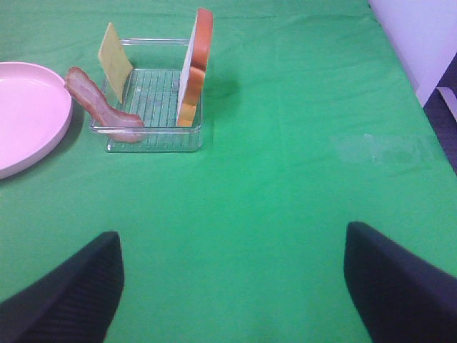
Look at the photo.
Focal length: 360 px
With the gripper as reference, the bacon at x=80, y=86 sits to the left.
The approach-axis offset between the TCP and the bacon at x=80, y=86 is 12.7 inches.
